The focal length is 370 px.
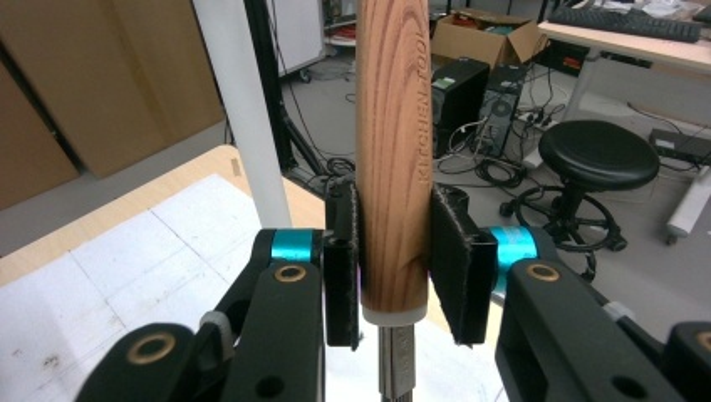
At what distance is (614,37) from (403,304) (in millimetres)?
1632

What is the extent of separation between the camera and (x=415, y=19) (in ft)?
0.30

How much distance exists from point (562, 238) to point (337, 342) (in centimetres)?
140.7

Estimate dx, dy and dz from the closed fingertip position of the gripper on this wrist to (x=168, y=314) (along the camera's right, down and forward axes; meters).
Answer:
(-0.253, 0.142, 0.361)

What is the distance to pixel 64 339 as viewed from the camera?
0.45m

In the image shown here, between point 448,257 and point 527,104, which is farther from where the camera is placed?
point 527,104

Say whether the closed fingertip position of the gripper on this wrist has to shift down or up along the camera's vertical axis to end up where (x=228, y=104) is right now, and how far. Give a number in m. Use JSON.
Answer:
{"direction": "up", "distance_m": 0.051}

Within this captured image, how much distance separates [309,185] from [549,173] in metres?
1.10

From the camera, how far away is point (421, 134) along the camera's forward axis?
9.6 centimetres

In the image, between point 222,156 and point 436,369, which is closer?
point 436,369

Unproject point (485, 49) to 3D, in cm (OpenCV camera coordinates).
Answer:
(81.3, -94.3, 226.3)

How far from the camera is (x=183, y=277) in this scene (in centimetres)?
51.7

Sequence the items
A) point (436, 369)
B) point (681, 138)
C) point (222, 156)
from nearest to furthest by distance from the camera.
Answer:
point (436, 369)
point (222, 156)
point (681, 138)

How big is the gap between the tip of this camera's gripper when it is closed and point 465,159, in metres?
1.76

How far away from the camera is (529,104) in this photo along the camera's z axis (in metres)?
2.16

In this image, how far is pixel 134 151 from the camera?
1762 millimetres

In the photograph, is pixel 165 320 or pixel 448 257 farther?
pixel 165 320

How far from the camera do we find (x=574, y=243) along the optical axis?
50.35 inches

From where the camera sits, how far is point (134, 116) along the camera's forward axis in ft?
5.56

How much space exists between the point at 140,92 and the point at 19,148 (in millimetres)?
512

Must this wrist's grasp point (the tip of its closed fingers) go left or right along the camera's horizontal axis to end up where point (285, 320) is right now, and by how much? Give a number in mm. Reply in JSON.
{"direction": "left", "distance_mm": 20}

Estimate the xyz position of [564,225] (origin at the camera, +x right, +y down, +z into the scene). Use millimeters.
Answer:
(732, 87, 1269)

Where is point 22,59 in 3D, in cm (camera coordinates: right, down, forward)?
(-120.7, -51.3, 131.8)

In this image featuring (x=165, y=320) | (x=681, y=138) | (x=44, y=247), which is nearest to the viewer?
(x=165, y=320)

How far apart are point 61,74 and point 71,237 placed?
1.20 m

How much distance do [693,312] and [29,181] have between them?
2.56 metres

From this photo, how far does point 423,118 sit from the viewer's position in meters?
0.10
